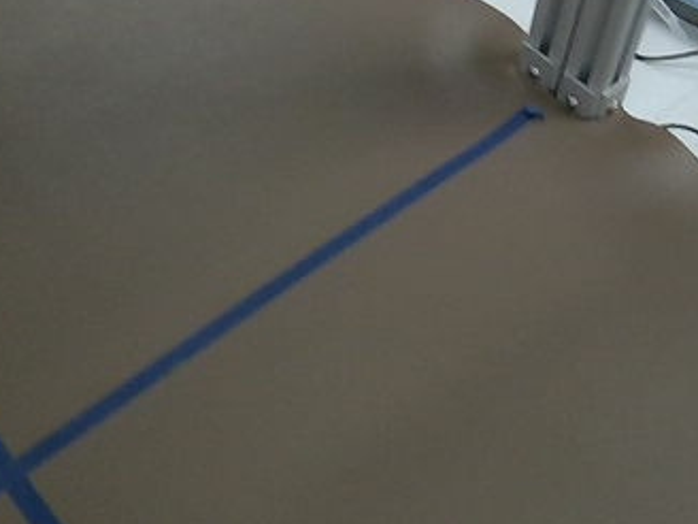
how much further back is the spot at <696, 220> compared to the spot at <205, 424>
Estimated 0.083 metres.
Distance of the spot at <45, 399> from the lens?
It's roughly 0.481 metres from the lens.
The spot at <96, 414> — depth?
0.477 metres or so.
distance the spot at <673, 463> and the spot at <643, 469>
Looks like 0.016 metres.
